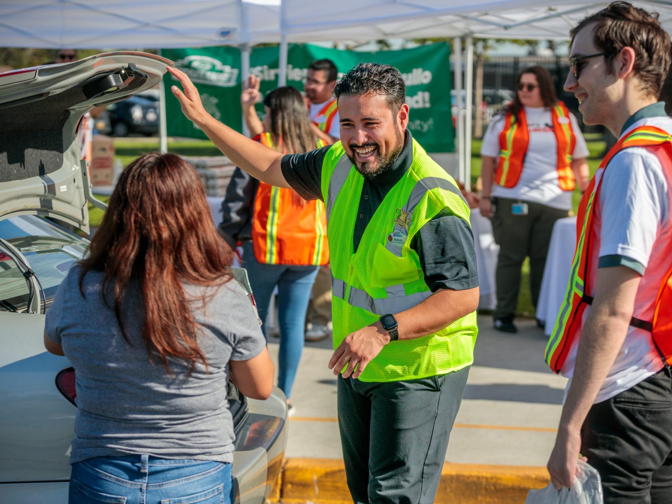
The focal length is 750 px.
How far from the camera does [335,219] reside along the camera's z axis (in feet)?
8.52

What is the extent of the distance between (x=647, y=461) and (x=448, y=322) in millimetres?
666

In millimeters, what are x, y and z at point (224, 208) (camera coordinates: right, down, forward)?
(-683, -267, 4583)

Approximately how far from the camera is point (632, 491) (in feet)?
6.70

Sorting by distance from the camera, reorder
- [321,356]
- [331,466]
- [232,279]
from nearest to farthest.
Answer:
[232,279], [331,466], [321,356]

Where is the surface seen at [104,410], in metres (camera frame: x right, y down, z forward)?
(-0.61, 0.41, 1.97)

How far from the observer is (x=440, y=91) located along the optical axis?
29.0ft

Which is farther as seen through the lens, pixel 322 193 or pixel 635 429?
pixel 322 193

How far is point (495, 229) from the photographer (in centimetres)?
643

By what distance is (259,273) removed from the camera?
172 inches

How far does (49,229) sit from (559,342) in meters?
2.43

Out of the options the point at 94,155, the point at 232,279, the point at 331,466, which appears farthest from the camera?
the point at 94,155

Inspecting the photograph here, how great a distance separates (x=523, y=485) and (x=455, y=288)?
184 cm

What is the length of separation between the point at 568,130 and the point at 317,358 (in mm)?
2792

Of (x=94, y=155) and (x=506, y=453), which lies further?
(x=94, y=155)

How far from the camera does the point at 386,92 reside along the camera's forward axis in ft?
7.83

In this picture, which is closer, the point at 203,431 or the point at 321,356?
the point at 203,431

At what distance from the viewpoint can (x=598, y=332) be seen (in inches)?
74.6

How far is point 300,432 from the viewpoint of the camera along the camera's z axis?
432 cm

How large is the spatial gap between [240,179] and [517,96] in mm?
2843

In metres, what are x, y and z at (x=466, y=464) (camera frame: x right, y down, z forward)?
(0.67, 1.09, 3.85)

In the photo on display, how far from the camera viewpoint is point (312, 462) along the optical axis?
384 centimetres

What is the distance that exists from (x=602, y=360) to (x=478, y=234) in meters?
5.05
